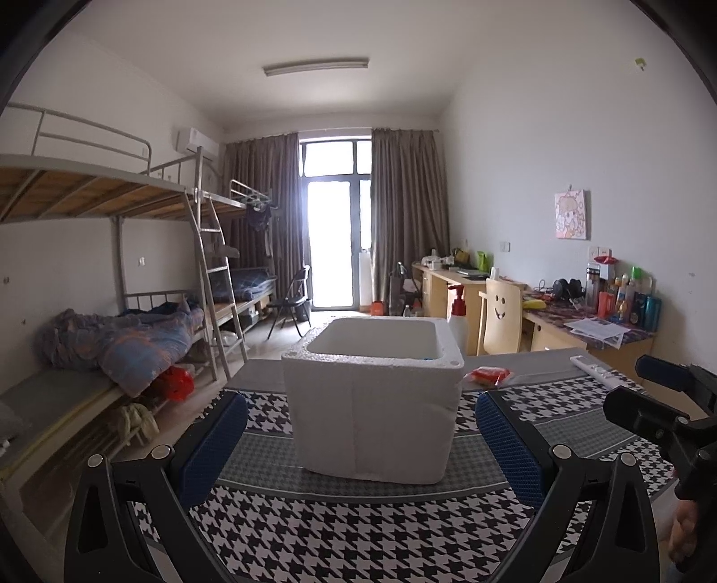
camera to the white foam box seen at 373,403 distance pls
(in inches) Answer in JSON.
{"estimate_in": 10.1}
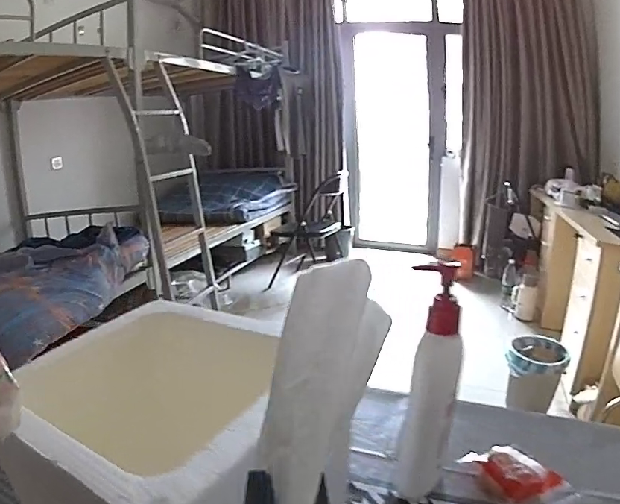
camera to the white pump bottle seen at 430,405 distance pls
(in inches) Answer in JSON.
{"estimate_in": 12.4}
